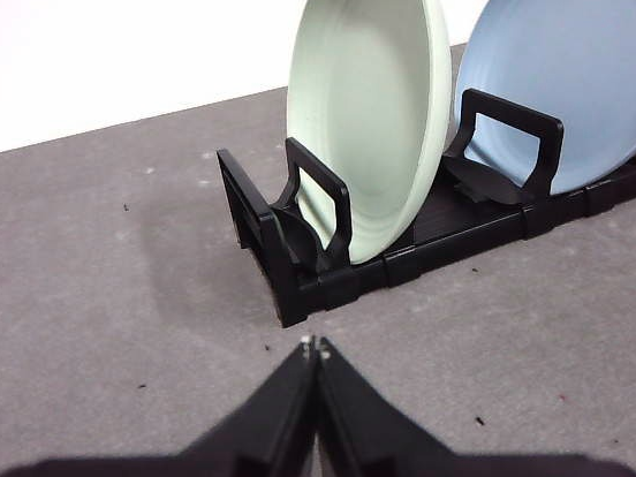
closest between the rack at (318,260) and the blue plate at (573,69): rack
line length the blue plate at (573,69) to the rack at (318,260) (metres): 0.241
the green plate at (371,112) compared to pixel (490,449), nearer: pixel (490,449)
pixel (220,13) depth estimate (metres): 0.711
